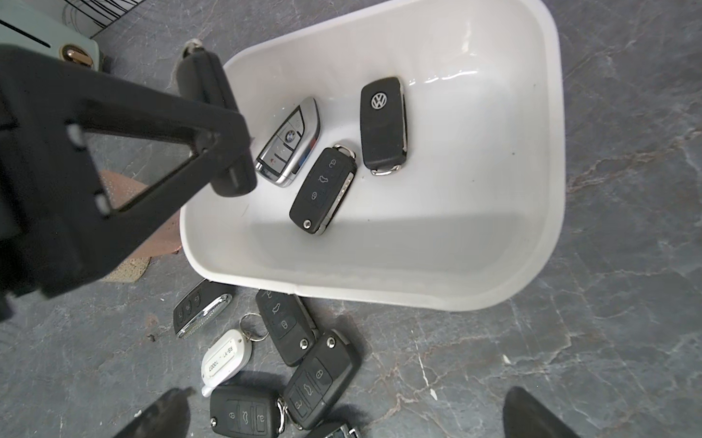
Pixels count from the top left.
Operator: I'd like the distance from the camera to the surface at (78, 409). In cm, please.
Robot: It's roughly 36.8 cm from the lens.
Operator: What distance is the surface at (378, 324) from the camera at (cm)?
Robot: 22.8 cm.
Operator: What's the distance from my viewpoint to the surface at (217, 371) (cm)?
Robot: About 27.0 cm from the camera.
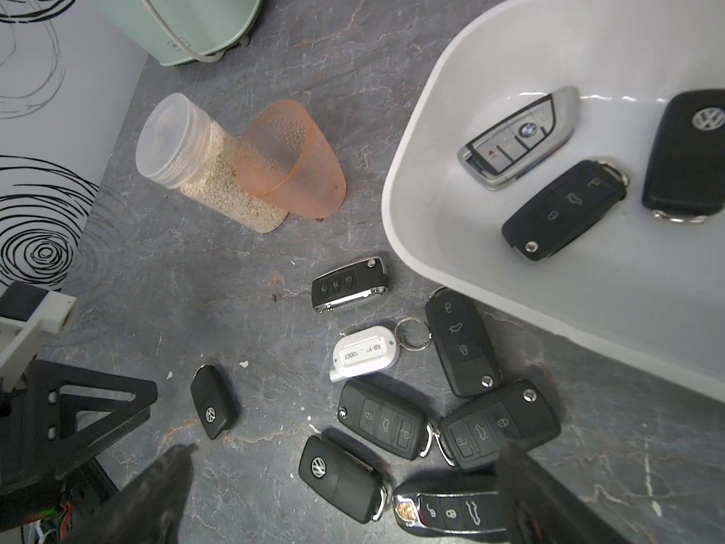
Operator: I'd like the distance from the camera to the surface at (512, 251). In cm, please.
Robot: It's roughly 21.8 cm from the lens.
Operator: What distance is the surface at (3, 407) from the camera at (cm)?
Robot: 19.1 cm.
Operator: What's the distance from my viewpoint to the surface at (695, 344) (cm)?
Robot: About 17.0 cm from the camera.
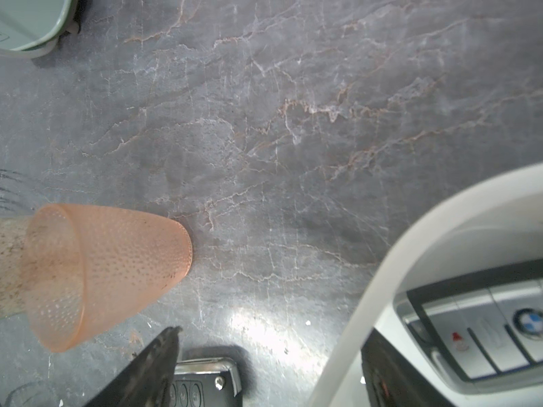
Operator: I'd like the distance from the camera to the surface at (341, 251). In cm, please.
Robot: It's roughly 13.2 cm from the lens.
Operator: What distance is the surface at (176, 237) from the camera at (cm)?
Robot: 16.7 cm.
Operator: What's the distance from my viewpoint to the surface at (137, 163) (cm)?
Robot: About 21.5 cm from the camera.
